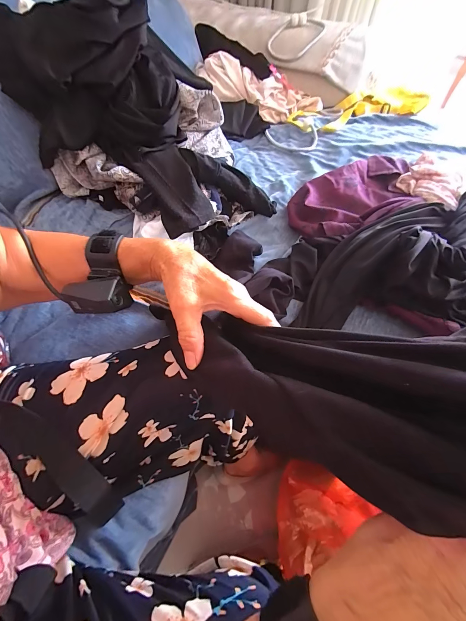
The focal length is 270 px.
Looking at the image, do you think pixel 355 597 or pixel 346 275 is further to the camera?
pixel 346 275

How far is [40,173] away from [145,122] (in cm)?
23.9

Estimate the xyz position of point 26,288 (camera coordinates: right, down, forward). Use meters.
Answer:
(-0.229, -0.025, 0.305)

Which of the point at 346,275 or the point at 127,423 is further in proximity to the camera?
the point at 346,275

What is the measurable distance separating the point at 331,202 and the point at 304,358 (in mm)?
454

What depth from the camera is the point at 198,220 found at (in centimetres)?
44.8

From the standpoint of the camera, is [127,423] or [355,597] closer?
[355,597]

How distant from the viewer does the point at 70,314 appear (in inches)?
16.62

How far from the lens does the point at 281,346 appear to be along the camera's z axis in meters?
0.228

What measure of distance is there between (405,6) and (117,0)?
1368 mm

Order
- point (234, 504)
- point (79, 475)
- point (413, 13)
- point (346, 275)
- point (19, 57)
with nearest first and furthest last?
point (79, 475) → point (346, 275) → point (19, 57) → point (234, 504) → point (413, 13)

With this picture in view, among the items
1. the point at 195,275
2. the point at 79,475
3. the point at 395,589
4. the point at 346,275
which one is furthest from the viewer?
the point at 346,275

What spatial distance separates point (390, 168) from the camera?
579 millimetres

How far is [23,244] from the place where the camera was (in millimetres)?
300

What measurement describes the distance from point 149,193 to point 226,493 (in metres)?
1.167

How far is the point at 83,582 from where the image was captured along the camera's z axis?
10.57 inches

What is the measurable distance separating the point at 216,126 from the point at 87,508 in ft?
2.221

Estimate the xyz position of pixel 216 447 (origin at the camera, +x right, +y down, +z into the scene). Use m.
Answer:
(-0.026, 0.207, 0.415)

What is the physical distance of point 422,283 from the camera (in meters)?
0.352

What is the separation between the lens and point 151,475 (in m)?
0.375

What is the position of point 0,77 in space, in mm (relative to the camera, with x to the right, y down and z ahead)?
(-405, -407, 480)

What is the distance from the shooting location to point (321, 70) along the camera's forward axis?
77.7 centimetres

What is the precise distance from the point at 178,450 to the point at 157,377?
0.409 feet
